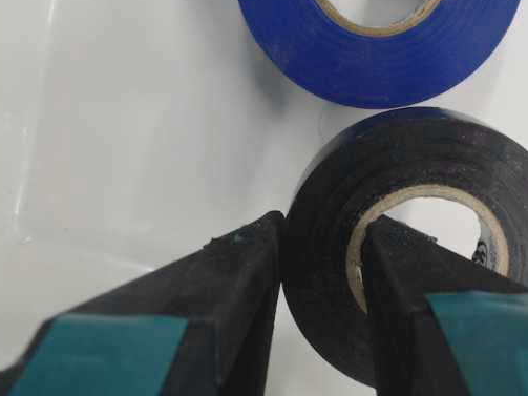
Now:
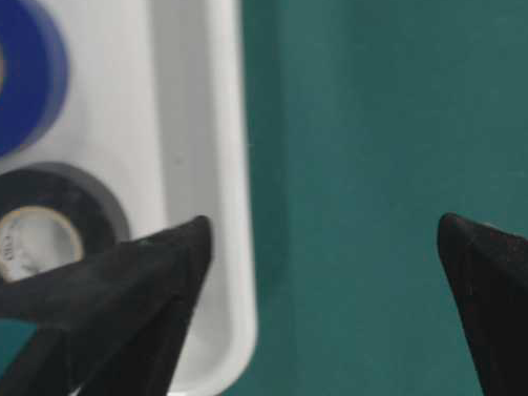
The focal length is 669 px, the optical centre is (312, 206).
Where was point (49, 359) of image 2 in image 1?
on the gripper
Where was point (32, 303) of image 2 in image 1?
on the gripper
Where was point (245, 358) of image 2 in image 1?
out of view
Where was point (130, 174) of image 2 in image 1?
hidden
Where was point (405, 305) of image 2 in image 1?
out of view
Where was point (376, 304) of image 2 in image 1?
out of view
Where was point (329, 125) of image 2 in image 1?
out of view
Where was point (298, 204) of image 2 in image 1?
out of view
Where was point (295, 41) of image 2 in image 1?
out of view
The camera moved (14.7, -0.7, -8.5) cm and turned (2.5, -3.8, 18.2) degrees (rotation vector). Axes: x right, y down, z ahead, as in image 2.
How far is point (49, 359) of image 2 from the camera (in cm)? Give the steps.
Same point in image 1: it moves with the camera, so can't triangulate
Depth ≈ 9.1 cm
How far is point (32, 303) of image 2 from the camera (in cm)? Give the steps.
Same point in image 1: it moves with the camera, so can't triangulate
Depth ≈ 10.3 cm
